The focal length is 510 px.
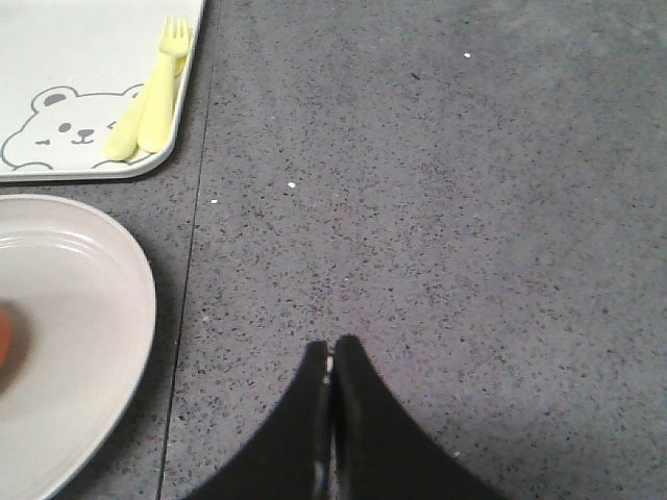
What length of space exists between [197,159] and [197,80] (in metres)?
0.10

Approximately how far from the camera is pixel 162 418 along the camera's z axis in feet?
0.85

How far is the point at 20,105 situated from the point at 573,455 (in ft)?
1.46

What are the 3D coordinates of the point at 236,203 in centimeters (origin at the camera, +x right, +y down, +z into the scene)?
(-6.4, -2.3, 34.6)

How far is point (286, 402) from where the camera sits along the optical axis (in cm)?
8.6

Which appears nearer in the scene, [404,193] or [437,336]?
[437,336]

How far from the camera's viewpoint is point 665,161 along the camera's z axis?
14.33 inches

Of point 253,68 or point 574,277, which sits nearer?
point 574,277

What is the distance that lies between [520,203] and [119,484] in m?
0.28

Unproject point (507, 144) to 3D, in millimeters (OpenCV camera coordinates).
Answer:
(129, -69, 378)

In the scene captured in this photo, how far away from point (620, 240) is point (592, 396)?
0.362ft

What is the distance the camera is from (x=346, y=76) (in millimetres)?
432

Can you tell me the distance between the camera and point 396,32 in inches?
18.55

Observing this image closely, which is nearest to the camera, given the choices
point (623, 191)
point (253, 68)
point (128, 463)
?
point (128, 463)

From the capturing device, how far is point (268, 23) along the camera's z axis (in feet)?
1.59

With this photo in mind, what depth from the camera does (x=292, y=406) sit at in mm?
84

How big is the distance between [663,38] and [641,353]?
329 mm

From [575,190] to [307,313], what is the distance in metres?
0.20

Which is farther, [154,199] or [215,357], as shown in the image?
[154,199]

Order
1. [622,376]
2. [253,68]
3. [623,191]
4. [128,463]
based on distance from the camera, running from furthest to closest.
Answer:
1. [253,68]
2. [623,191]
3. [622,376]
4. [128,463]

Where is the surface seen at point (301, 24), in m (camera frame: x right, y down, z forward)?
(-0.027, -0.200, 0.482)

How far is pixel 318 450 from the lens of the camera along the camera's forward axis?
0.07m

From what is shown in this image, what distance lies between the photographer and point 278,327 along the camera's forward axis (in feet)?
0.95
